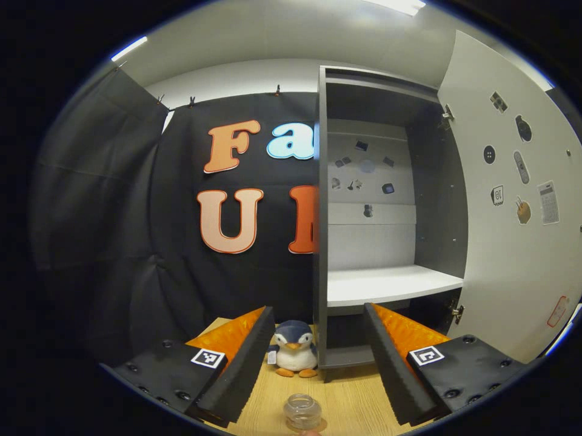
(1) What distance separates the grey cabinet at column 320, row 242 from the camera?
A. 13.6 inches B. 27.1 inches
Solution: A
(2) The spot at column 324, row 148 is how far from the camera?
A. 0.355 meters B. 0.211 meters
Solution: A
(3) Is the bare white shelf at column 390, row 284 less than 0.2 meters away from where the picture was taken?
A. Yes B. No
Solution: B
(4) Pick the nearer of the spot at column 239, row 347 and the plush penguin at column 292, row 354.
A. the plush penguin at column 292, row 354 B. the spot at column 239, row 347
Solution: B
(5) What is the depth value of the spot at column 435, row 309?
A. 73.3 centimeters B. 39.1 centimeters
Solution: B
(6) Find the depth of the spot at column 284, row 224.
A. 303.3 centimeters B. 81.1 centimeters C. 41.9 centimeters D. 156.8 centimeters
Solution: B
